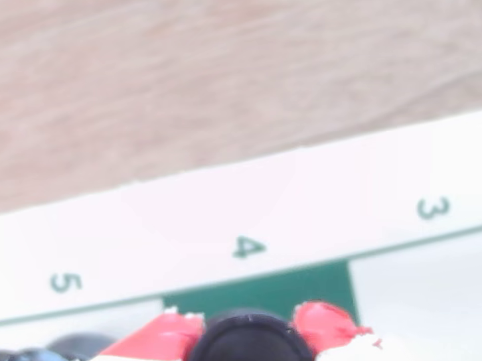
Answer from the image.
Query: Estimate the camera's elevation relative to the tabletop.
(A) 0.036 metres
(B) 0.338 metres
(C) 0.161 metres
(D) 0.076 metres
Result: C
